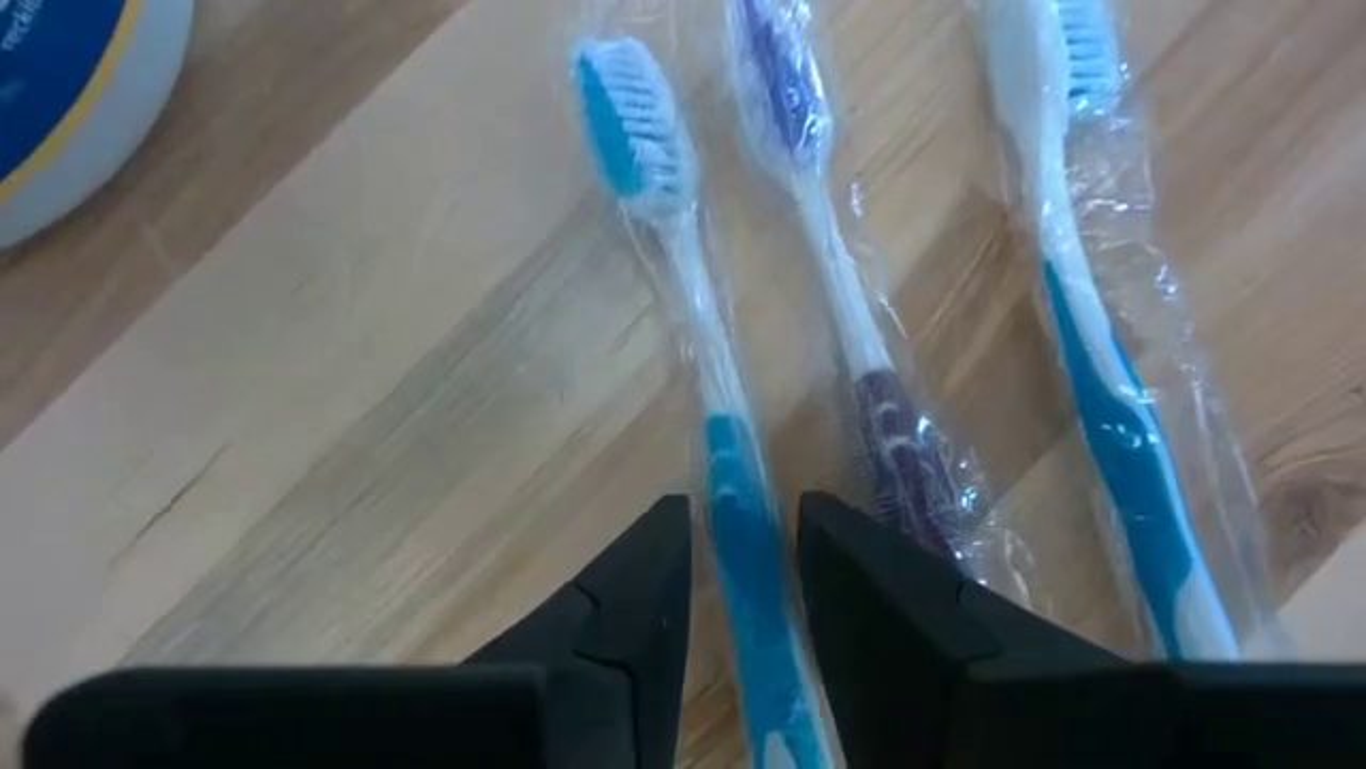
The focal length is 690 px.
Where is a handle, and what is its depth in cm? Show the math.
Pixel: (784, 727)
Edges: (726, 600), (789, 587)
Size in the image = √((789 − 726)² + (600 − 587)²) = 64 px
Physical size ≈ 1.0 cm
Depth = focal length × physical size / size in the image = 690 × 1.0 / 64 = 10.8 cm
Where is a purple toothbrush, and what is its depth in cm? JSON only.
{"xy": [775, 73], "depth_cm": 12.0}
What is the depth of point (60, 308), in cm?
12.4
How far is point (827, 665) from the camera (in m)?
0.090
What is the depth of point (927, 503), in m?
0.114
